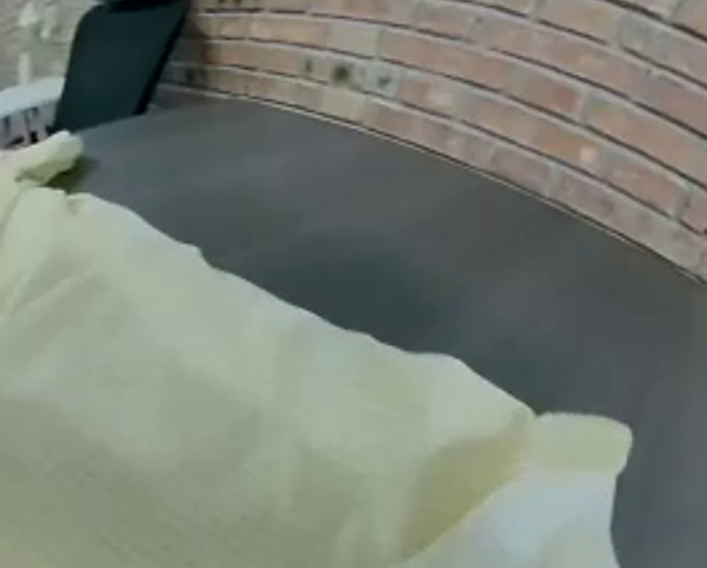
Between the point at [261, 542] and the pants at pixel [170, 483], the lens is nearest to the point at [261, 542].
The vector from the point at [282, 397] to the pants at pixel [170, 483] has a length of 0.067 m.
Between the point at [336, 121] and the point at [306, 440], the one that comes first in depth is the point at [306, 440].
